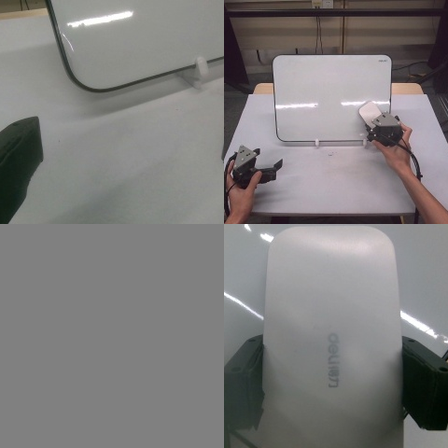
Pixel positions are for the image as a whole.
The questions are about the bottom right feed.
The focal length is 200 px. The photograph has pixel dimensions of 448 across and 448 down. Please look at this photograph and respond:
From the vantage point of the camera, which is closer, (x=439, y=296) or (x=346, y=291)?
(x=346, y=291)

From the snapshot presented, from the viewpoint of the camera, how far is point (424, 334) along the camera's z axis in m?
0.122

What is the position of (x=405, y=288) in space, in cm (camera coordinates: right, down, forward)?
(3.9, -2.7, 12.2)

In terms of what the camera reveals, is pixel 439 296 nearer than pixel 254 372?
No

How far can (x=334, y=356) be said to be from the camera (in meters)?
0.084

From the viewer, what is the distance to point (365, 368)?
85 mm

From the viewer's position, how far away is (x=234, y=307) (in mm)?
118

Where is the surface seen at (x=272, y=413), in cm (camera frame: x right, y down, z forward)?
(-2.7, 3.2, 8.1)

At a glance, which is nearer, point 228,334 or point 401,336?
point 401,336

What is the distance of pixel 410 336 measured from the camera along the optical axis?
0.122 metres

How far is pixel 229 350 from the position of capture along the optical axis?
0.118m

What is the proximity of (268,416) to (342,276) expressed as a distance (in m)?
0.068

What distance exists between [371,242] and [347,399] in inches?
2.82

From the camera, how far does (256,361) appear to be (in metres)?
0.073

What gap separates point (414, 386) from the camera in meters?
0.081

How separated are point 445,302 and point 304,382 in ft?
0.305
